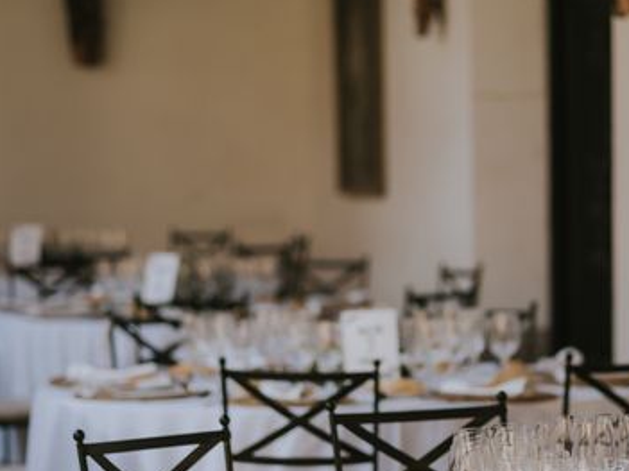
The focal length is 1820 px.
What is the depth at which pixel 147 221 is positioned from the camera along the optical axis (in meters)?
13.9

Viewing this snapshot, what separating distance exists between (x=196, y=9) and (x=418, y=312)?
7.15 m

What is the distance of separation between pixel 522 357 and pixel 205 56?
20.6ft

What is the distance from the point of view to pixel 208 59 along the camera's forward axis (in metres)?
14.0

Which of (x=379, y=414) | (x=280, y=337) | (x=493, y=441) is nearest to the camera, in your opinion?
(x=493, y=441)

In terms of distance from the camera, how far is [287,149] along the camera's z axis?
14.1 meters

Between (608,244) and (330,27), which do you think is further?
(330,27)

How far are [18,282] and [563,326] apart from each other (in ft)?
11.4

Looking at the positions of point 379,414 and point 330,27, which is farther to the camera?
point 330,27

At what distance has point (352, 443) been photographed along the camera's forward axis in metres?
5.87

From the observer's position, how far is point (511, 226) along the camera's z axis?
34.3ft

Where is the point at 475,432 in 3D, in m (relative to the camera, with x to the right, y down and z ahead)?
(0.32, 0.39, 3.63)

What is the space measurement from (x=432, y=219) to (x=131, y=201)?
3409mm

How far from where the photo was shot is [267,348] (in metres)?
6.71

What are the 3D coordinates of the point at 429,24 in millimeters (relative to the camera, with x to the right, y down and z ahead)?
(692, -1274, 11030)

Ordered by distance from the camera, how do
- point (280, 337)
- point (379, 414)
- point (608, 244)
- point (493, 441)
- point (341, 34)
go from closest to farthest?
point (493, 441)
point (379, 414)
point (280, 337)
point (608, 244)
point (341, 34)

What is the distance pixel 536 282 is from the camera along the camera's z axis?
10.5 metres

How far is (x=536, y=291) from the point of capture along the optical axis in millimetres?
10478

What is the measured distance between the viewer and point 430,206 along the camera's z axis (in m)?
11.3

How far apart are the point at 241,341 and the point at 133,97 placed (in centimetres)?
739

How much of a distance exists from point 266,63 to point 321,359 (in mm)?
7575

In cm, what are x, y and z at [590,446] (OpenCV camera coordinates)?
(54, 42, 357)
